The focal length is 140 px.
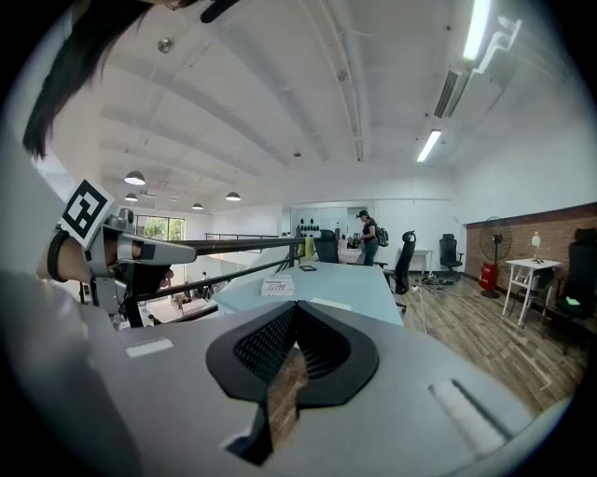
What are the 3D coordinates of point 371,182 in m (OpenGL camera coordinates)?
(2.096, 1.498, -3.691)

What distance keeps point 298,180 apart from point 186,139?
11.781ft

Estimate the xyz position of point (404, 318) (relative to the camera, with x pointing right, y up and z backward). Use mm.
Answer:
(1376, -1114, -1426)

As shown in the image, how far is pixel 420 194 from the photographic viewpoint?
3110 millimetres

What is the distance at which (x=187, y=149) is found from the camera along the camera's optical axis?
3030mm

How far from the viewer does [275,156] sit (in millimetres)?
3980

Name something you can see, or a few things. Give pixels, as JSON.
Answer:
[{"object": "case", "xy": [334, 304]}]

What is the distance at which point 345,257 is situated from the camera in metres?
2.302

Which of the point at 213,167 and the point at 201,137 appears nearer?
the point at 201,137

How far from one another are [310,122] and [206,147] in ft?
9.625

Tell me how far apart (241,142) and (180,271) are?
5.396 m

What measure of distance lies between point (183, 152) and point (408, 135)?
5992 mm

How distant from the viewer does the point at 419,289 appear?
2224 millimetres

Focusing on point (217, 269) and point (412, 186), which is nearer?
point (412, 186)

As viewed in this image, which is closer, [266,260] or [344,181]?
[266,260]

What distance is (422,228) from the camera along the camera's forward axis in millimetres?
3117

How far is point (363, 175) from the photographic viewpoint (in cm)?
379.1

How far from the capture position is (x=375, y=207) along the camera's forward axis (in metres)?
3.702
